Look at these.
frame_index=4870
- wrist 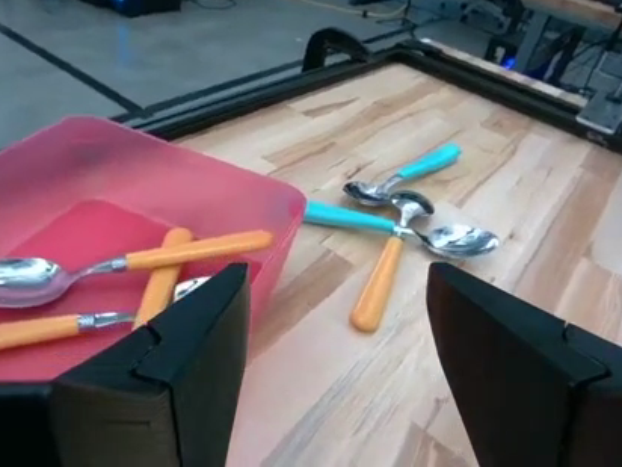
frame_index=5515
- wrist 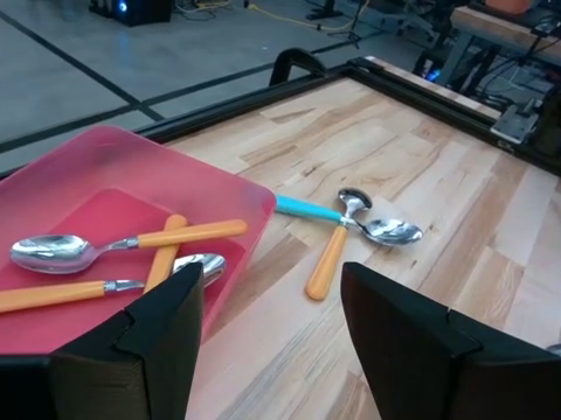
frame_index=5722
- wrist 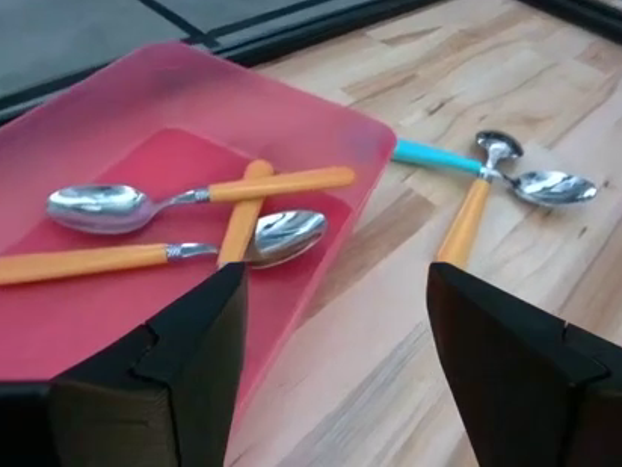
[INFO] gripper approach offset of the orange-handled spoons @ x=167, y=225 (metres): 0.188
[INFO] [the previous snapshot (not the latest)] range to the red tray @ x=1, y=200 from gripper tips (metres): 0.259
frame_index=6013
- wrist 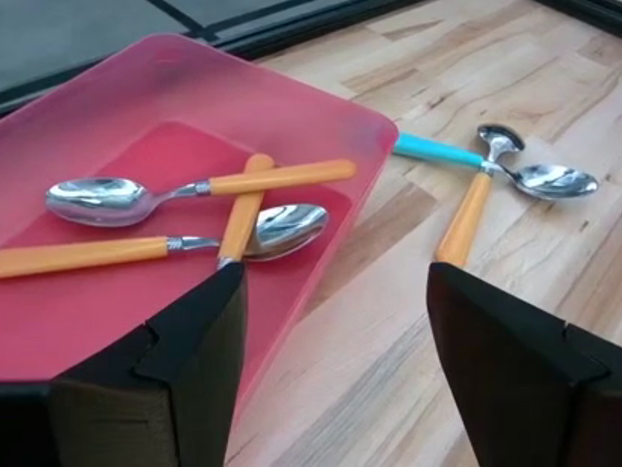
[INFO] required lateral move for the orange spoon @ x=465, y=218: right
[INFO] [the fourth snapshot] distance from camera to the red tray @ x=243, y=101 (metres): 0.349
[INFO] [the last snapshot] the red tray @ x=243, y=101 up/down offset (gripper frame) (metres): up 0.002
